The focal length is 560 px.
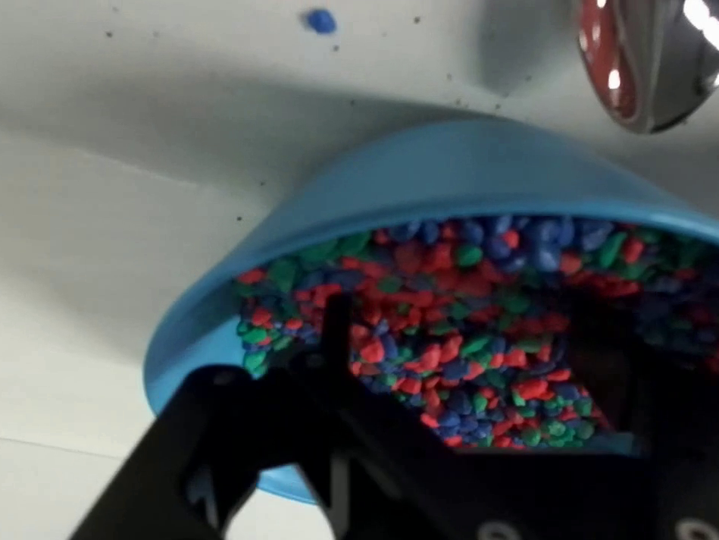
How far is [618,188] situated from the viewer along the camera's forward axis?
0.101 m

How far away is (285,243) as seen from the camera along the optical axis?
0.100m

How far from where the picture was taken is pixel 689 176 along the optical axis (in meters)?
0.170

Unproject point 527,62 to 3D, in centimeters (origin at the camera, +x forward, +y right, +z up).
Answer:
(14.2, 4.3, 5.3)

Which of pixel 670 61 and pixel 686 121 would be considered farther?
pixel 686 121

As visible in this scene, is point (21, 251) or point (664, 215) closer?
point (664, 215)

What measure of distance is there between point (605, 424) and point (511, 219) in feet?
0.386

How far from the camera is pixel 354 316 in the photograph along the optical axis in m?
0.166

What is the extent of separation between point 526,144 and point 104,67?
110mm

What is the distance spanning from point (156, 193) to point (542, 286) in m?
0.123

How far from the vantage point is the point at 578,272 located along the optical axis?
5.54 inches

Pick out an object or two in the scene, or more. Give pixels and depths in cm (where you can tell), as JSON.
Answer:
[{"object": "cereal", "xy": [474, 381]}, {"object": "blue bowl", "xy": [474, 160], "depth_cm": 11.0}]

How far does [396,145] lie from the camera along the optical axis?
0.136 meters

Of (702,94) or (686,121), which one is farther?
(686,121)

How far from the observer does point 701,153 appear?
0.163m

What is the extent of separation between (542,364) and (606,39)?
102 mm

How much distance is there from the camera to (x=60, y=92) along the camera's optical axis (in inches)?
6.02

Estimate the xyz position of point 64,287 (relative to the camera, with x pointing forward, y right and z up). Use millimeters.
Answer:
(222, -118, -7)
